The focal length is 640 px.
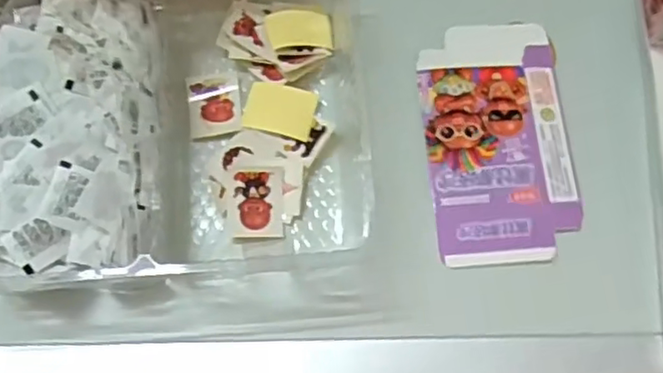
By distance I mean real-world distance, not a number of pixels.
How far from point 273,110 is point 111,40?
3.76 inches

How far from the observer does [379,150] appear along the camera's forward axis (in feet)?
1.194

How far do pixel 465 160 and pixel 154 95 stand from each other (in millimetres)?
175

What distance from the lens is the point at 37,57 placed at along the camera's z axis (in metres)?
0.335

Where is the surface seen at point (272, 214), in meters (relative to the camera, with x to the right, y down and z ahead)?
(-0.032, 0.015, 0.349)

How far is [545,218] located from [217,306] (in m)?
0.186

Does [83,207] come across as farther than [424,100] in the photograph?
No

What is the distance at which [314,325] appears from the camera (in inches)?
13.25

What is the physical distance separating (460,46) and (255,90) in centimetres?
12.8

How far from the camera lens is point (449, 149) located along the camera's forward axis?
36.5 centimetres

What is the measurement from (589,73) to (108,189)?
285 millimetres

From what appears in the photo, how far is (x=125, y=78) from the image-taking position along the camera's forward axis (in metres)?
0.342

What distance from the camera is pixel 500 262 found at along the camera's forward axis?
0.345m

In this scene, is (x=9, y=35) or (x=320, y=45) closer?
(x=9, y=35)

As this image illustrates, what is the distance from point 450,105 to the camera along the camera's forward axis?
14.66 inches

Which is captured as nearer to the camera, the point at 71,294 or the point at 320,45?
the point at 71,294

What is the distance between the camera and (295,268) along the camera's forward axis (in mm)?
342

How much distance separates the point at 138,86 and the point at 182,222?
7.6cm

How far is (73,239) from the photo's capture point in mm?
322

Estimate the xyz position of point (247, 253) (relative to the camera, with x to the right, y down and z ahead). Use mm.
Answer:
(-45, 36, 341)

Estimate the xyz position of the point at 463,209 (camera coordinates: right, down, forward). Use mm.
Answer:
(73, 13, 352)
